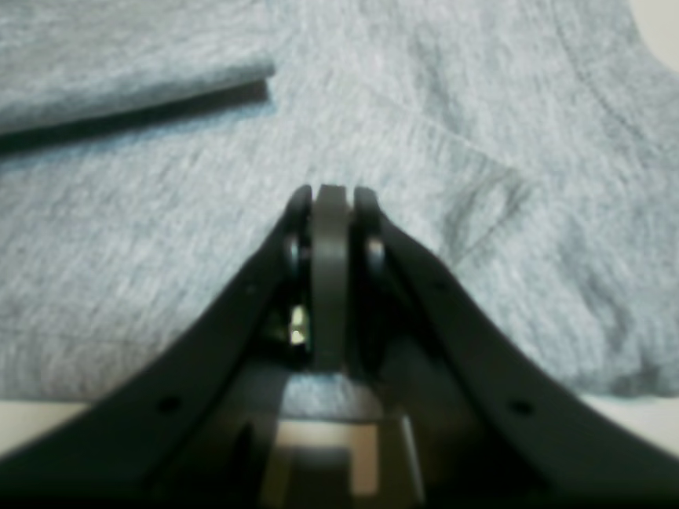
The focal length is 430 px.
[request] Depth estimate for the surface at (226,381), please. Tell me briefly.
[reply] 6.2 centimeters or so.
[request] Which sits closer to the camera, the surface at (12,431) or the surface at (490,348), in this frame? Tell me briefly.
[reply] the surface at (490,348)
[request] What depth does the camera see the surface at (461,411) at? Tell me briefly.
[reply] Maybe 6.2 centimeters.
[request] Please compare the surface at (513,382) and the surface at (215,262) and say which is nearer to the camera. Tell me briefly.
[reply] The surface at (513,382), by the look of it.
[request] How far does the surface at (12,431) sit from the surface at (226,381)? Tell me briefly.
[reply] The distance is about 8.7 centimeters.
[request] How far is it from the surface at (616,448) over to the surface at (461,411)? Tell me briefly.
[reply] About 1.9 centimeters apart.
